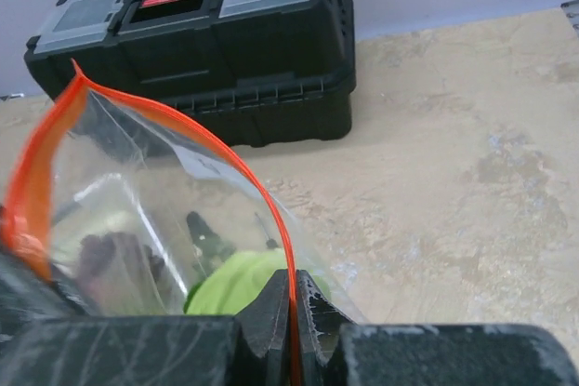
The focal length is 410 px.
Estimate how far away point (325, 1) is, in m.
0.427
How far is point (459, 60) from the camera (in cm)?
61.0
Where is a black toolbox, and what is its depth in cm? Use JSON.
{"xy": [217, 35], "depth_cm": 44.8}
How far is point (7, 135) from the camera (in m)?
0.781
